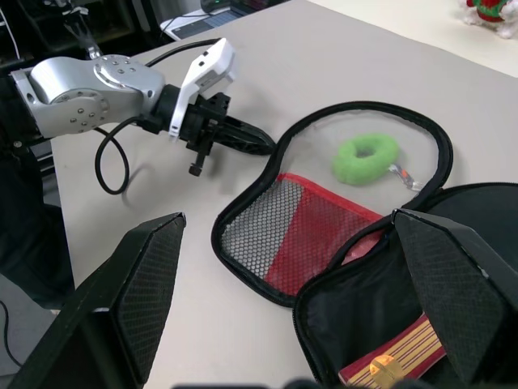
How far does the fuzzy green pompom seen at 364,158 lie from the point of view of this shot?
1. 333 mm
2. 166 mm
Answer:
1.
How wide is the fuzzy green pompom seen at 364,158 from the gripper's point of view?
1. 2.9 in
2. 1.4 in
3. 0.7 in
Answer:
1.
